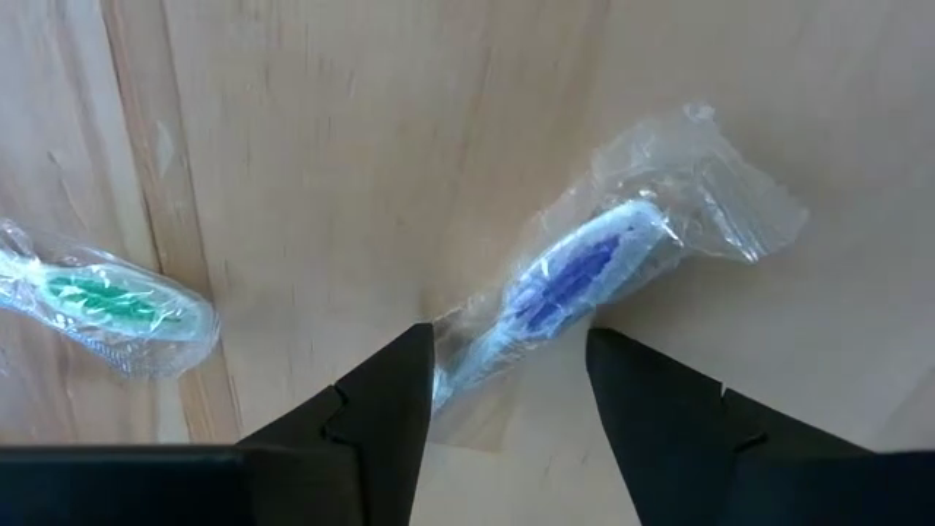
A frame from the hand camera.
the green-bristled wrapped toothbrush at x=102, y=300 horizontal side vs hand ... left
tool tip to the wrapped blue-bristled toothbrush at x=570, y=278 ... 0.026 metres
